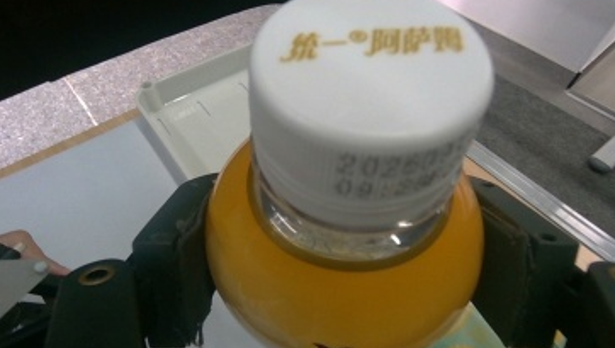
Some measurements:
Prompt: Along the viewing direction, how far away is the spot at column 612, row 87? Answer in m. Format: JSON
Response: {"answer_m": 1.471}

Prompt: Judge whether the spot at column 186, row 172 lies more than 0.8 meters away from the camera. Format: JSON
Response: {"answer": false}

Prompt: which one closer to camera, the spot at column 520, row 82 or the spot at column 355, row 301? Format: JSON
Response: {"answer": "spot at column 355, row 301"}

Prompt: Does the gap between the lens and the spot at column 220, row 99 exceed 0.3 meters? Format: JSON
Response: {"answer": true}

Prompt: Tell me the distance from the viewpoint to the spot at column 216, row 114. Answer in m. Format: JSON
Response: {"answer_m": 0.465}

